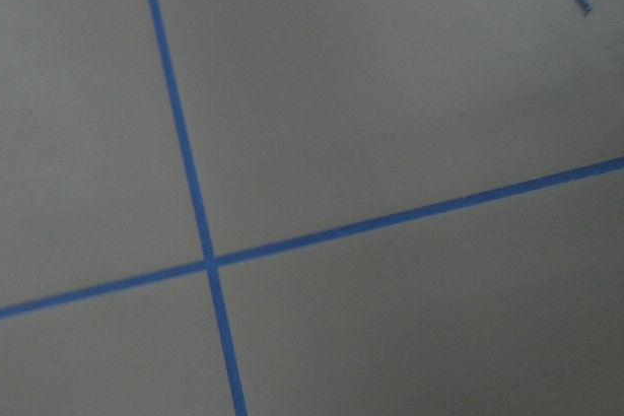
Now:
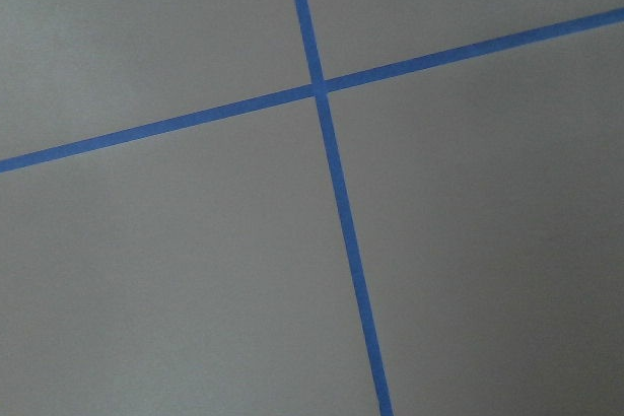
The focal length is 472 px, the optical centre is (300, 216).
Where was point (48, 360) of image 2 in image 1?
out of view
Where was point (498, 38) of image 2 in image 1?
[359, 222]
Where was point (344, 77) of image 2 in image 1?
[232, 254]
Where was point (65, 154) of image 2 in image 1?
out of view
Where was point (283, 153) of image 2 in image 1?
[177, 321]
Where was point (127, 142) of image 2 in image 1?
[39, 311]
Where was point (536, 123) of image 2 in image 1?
[395, 294]
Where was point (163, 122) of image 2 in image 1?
[73, 293]
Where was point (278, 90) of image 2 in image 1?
[175, 266]
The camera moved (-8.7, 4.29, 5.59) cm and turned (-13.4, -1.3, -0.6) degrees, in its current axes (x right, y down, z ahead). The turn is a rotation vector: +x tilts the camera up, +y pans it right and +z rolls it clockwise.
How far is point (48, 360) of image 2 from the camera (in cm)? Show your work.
Same point in image 1: out of view, so can't triangulate
Depth by eye ≈ 41.1 cm
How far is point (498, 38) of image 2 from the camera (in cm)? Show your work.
Same point in image 1: (359, 222)
Lens distortion: small
Corrected for the turn = (359, 222) rotated by (13.4, 1.3, 0.6) degrees = (372, 110)
Shift in x = 372 - 498 = -126 px
Pixels from centre = 372 - 300 = 72 px
Depth = (focal length · move right - pixels from centre · move ahead) / shift = (472 · (-8.7) - 72 · 5.59) / (-126) = (-4106.4 - 402.48) / (-126) = -4508.88 / (-126) = 35.8 cm
